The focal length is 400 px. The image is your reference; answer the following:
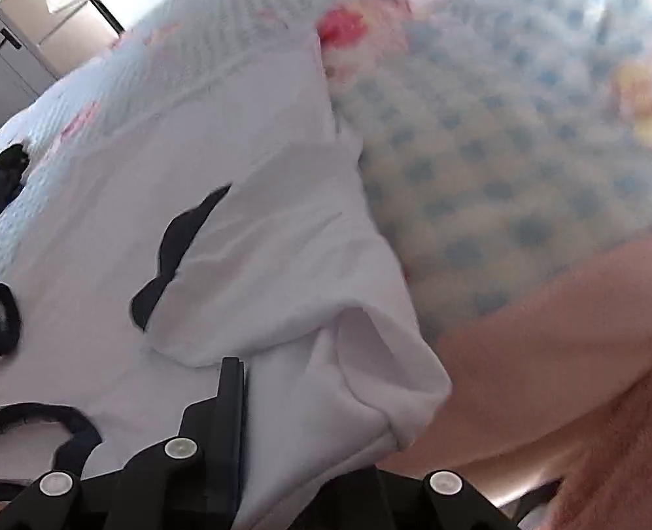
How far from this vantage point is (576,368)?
0.124 m

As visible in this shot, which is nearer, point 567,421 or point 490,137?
point 567,421

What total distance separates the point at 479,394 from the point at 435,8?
361mm

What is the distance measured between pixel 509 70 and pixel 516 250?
5.53 inches

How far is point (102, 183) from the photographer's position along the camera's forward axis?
0.391 m

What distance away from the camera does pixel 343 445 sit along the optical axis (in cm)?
8.1

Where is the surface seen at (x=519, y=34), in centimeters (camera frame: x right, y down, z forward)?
(15.1, -16.5, 23.6)

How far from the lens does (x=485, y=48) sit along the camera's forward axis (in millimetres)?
249

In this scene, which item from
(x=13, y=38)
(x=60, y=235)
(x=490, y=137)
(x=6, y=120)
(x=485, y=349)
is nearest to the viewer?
(x=485, y=349)

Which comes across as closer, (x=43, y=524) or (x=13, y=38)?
(x=43, y=524)

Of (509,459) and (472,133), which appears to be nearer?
(509,459)

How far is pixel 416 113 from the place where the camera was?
0.749 ft

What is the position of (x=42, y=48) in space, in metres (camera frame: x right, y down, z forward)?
(-1.526, -1.255, 1.600)

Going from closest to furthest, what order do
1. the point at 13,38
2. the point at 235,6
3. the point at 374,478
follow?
the point at 374,478, the point at 235,6, the point at 13,38

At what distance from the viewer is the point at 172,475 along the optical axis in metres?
0.071

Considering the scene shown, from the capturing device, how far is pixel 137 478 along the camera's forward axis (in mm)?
67

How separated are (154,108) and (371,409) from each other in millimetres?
509

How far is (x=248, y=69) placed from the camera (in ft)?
1.315

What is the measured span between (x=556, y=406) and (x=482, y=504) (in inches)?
2.96

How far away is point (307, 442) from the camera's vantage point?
0.275 feet

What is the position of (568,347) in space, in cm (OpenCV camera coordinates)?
(9.3, 3.0, 12.9)

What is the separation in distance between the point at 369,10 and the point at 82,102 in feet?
2.562

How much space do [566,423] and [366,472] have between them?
3.47 inches
